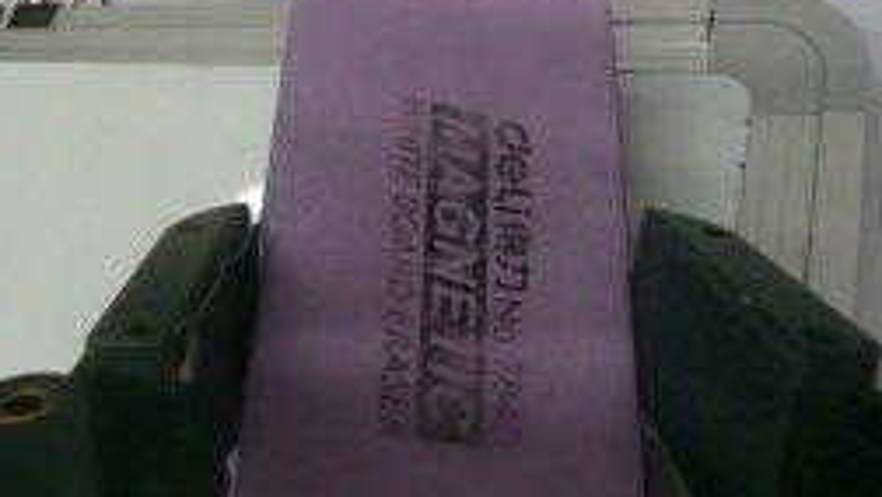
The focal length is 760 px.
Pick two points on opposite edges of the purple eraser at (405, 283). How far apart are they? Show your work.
Actual size: about 4.5 cm
Edge pixels: (264, 283), (624, 283)
Size in the image = 624 - 264 = 360 px
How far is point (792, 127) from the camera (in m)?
0.125
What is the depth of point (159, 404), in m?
0.070
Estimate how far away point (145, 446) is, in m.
0.071
